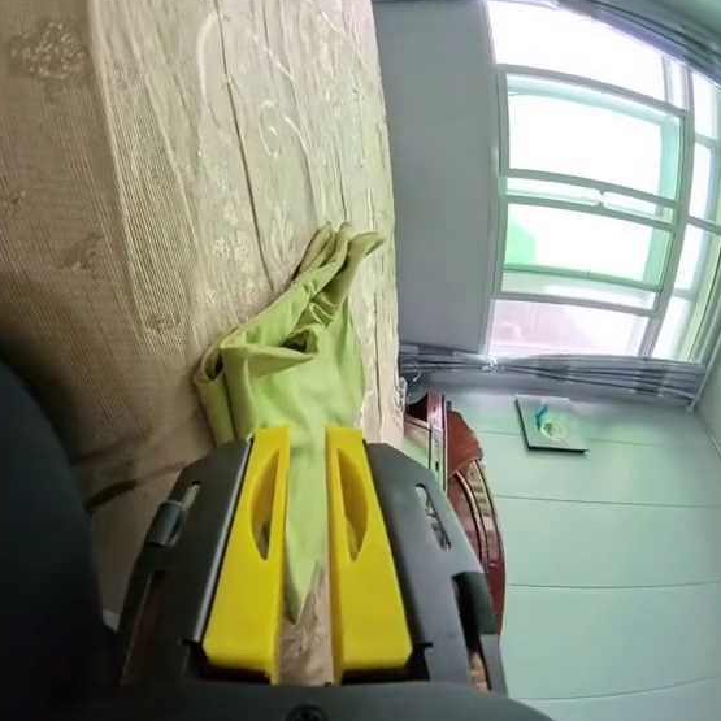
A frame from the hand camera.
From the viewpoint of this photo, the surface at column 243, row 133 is twenty-eight centimetres away.
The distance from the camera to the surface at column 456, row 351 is three hundred twenty-nine centimetres.
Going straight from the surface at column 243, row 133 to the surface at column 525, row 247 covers three hundred centimetres.
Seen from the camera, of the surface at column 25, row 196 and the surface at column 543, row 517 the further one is the surface at column 543, row 517.
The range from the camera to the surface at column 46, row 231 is fourteen centimetres.
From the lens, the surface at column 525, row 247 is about two hundred eighty-two centimetres away.
